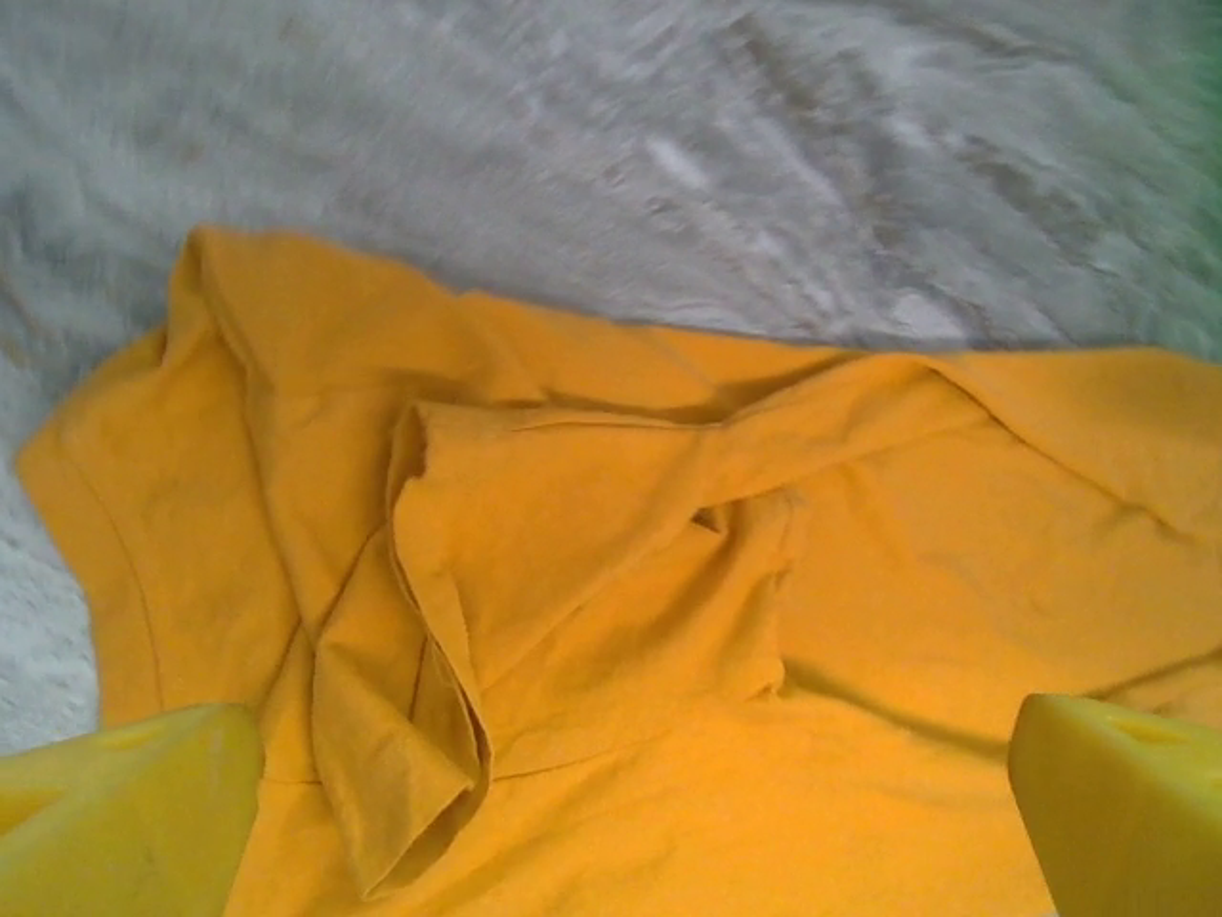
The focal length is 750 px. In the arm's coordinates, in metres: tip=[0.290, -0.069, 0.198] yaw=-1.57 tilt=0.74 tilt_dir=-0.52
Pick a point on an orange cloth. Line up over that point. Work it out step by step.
Orange cloth: pixel (596, 616)
Going straight down, the gripper lands at: (417, 650)
Gap right in the picture ≈ 0.064 m
Gap up in the picture ≈ 0.011 m
Picture right, in the arm's axes = (cos(yaw), sin(yaw)) = (cos(-1.57), sin(-1.57)) = (0.001, -1.000)
Picture up, in the arm's axes = (-sin(yaw), cos(yaw)) = (1.000, 0.001)
Move = gap right × picture right + gap up × picture up = 0.064 × (0.001, -1.000) + 0.011 × (1.000, 0.001) = (0.011, -0.064) m
Goal = tip + move = (0.290, -0.069) + (0.011, -0.064) = (0.301, -0.133) m
Length of the move = √(0.011² + (-0.064)²) = 0.065 m
Lined up before the move (within 0.02 m)? 0.065 ≥ 0.02, so no
